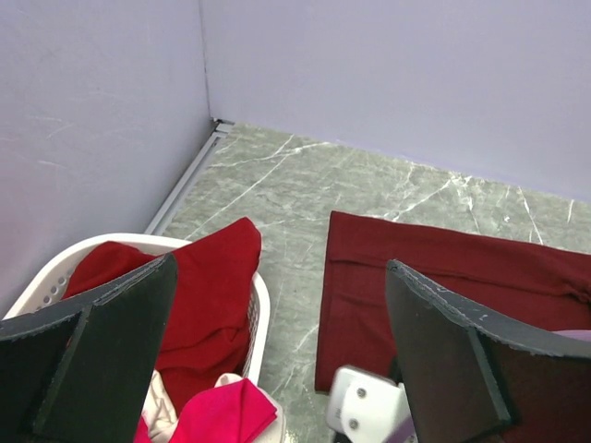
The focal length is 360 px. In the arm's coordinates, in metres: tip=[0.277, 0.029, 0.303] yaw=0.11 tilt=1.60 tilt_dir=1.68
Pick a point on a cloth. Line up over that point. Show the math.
Cloth: pixel (206, 341)
Going straight down, the gripper lands at: (264, 396)
Offset right in the image ~ -0.060 m
Offset up in the image ~ 0.061 m
Image right, in the arm's axes = (cos(yaw), sin(yaw)) = (cos(0.11), sin(0.11)) = (0.994, 0.110)
Image up, in the arm's axes = (-sin(yaw), cos(yaw)) = (-0.110, 0.994)
Move = offset right * image right + offset up * image up = -0.060 * (0.994, 0.110) + 0.061 * (-0.110, 0.994) = (-0.066, 0.054) m
New position = tip + move = (0.277, 0.029) + (-0.066, 0.054) = (0.211, 0.083) m
Length of the move = sqrt((-0.066)**2 + 0.054**2) = 0.085 m
Lined up to begin with (within 0.02 m)? 0.085 >= 0.02, so no
